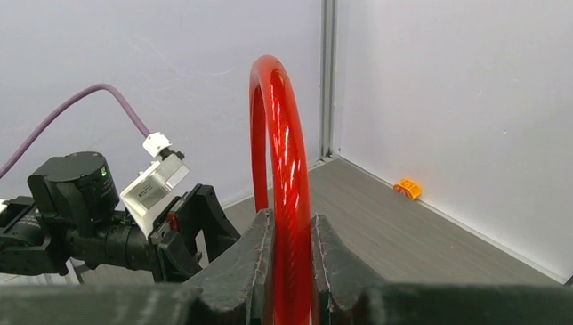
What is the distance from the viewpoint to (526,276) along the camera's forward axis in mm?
710

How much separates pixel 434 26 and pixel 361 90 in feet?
0.853

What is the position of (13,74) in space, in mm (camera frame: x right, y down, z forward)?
(-446, -144, 648)

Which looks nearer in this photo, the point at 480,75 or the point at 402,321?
the point at 402,321

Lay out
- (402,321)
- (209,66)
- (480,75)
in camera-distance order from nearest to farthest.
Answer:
(402,321) < (480,75) < (209,66)

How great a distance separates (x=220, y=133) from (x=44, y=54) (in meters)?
0.387

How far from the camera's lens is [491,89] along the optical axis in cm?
72.0

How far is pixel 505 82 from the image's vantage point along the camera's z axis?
69.5 centimetres

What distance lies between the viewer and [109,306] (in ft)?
0.110

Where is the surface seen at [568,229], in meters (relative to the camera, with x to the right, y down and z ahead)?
(0.523, 0.124, 0.683)

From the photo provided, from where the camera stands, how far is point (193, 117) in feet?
2.880

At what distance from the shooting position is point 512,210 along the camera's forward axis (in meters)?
0.760

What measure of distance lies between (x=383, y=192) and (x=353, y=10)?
451 millimetres

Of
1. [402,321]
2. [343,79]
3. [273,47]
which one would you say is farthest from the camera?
[343,79]

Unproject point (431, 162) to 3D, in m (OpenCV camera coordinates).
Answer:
(0.340, 0.000, 0.885)

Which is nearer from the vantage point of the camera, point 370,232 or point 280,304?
point 280,304

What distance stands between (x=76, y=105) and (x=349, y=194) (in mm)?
621

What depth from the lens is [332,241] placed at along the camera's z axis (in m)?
0.107

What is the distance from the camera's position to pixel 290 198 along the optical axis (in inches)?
4.83

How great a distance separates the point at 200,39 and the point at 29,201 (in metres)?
0.499

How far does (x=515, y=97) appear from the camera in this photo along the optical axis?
2.260ft

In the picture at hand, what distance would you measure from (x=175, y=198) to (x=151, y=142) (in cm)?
6.2

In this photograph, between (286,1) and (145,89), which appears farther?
(286,1)
